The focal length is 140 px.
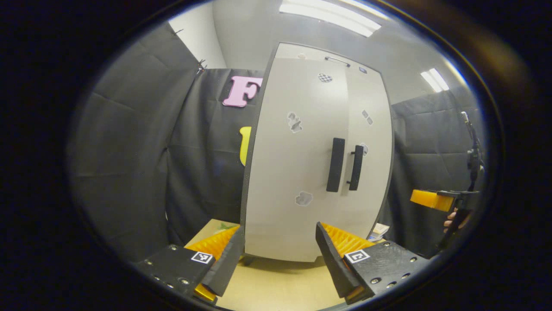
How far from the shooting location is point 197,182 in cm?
86.5

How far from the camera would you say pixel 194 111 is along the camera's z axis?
2.814 ft

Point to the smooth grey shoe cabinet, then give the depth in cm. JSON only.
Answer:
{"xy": [319, 164], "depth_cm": 40.1}

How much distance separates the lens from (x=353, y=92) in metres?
0.415

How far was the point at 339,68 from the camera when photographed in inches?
16.51

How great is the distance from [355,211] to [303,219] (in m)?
0.205

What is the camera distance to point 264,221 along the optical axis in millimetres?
396

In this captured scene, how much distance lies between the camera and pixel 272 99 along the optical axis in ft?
1.324

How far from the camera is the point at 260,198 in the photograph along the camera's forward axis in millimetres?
394

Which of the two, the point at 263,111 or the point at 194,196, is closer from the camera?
the point at 263,111

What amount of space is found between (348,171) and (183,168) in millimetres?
1010

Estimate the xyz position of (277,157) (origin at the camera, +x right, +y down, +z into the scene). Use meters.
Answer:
(0.004, 0.003, 0.397)

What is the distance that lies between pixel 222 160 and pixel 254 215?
616 millimetres

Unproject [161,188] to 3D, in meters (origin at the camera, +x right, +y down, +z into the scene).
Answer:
(-0.822, 0.262, 0.703)

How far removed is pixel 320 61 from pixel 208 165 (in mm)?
967

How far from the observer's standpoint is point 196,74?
87.8cm

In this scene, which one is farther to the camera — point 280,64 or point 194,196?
point 194,196
